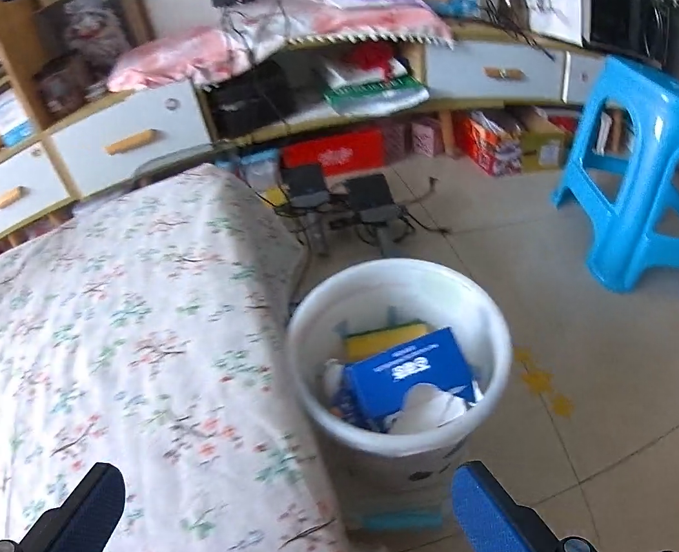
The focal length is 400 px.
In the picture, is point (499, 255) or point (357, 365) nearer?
point (357, 365)

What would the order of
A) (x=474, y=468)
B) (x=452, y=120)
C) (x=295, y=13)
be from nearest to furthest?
(x=474, y=468) → (x=295, y=13) → (x=452, y=120)

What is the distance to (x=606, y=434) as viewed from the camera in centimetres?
52.0

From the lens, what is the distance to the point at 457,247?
0.860 metres

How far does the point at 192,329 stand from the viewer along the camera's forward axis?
329 millimetres

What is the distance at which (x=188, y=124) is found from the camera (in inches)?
32.89

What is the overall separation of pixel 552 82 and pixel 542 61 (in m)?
0.086

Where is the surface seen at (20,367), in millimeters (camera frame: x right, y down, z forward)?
(-343, 83, 320)

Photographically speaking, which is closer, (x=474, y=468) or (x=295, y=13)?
(x=474, y=468)

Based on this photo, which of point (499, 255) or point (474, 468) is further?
point (499, 255)

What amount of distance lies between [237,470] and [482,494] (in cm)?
19.3

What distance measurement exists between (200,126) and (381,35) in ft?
1.558

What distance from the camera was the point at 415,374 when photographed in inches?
11.85

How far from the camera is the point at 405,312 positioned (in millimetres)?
418

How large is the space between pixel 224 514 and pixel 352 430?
106 mm

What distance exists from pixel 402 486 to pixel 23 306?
0.510 meters

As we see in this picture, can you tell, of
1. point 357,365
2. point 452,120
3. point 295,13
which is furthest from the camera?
point 452,120

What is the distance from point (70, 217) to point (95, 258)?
0.655 metres

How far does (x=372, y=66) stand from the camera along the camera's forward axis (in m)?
0.956

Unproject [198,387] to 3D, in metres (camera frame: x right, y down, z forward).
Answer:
(-0.108, 0.084, 0.283)

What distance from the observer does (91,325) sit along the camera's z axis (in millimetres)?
349

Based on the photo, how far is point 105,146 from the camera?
79.8 centimetres

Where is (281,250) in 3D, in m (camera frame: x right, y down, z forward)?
(-0.091, -0.041, 0.627)
